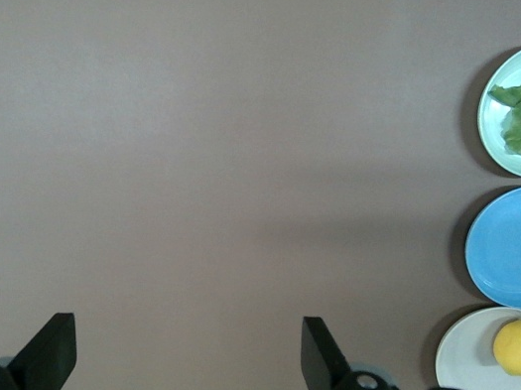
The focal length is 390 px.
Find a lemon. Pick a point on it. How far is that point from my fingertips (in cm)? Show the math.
Where the fingertips would meet: at (189, 335), depth ≈ 16.4 cm
Lemon: at (513, 347), depth ≈ 59.5 cm
Ahead = object depth − fingertip depth = 59.5 − 16.4 = 43.1 cm
Right of the fingertips ≈ 47.8 cm
Down from the fingertips ≈ 18.4 cm
Straight-line distance = √(ahead² + right² + down²) = √(43.1² + 47.8² + 18.4²) = 66.9 cm
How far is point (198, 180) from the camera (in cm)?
61.2
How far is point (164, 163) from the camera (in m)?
0.609
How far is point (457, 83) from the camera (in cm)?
57.8
